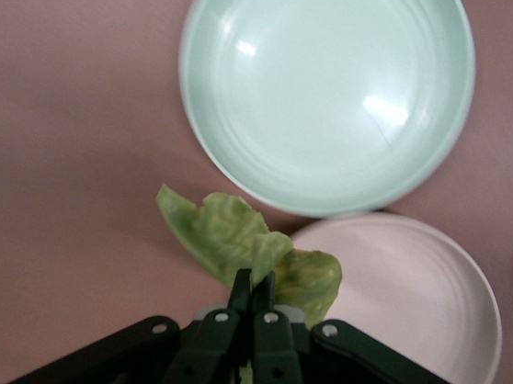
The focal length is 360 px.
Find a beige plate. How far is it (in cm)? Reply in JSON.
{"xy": [413, 292], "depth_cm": 28.2}
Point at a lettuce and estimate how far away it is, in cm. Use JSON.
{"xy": [224, 232], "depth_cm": 18.0}
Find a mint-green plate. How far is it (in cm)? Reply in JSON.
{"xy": [325, 72], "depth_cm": 26.1}
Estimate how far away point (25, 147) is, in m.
0.286
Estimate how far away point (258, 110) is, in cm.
26.6
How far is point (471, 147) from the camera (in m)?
0.268
